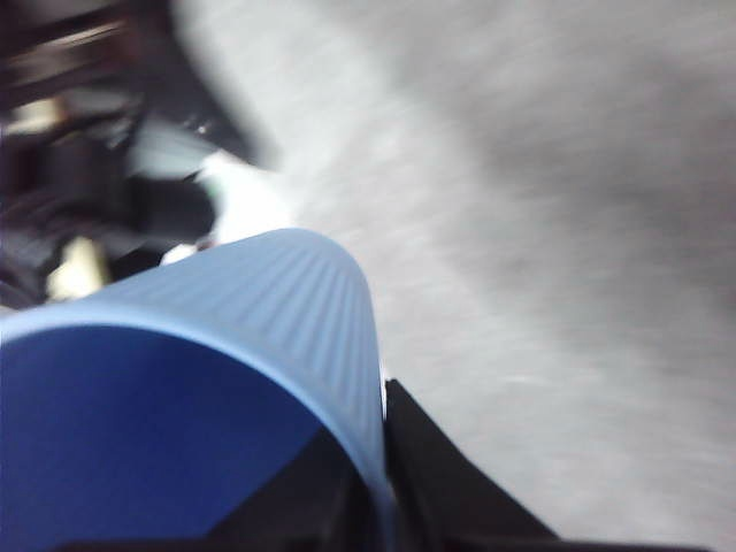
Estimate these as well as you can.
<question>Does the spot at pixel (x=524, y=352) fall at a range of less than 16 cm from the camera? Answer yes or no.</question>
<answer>no</answer>
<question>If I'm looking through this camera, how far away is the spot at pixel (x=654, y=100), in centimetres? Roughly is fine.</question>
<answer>19 cm</answer>
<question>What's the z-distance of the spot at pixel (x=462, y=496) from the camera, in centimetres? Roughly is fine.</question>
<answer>8 cm</answer>
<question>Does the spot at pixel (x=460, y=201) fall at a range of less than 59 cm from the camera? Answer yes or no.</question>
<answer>yes</answer>
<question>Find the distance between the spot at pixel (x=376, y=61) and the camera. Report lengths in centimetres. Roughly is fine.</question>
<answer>31 cm</answer>
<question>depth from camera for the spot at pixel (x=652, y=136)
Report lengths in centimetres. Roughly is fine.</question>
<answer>19 cm</answer>
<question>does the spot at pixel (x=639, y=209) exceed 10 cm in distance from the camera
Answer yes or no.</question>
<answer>yes</answer>
